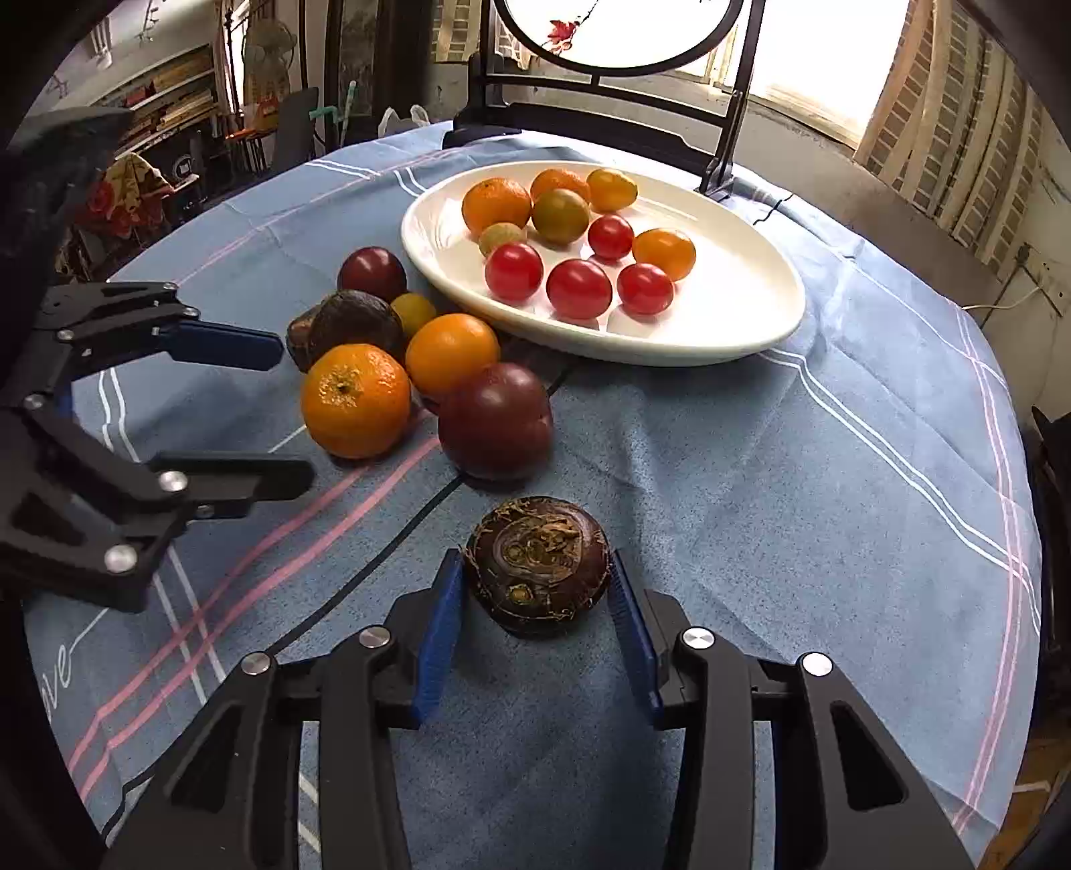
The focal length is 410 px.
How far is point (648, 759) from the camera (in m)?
0.098
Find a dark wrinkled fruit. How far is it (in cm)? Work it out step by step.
Location: (537, 557)
Edges: (484, 608), (590, 517)
Apparent size = sqrt((590 - 484)^2 + (608 - 517)^2) = 140 px
Physical size: about 4.1 cm
Depth = focal length * physical size / apparent size = 410 * 4.1 / 140 = 12.0 cm
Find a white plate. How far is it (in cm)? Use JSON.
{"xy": [737, 303], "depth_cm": 22.5}
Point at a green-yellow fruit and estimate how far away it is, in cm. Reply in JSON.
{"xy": [559, 213], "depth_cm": 22.5}
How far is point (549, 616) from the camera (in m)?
0.107
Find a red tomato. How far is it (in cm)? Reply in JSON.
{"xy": [578, 288], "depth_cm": 17.7}
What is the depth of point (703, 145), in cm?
80.9
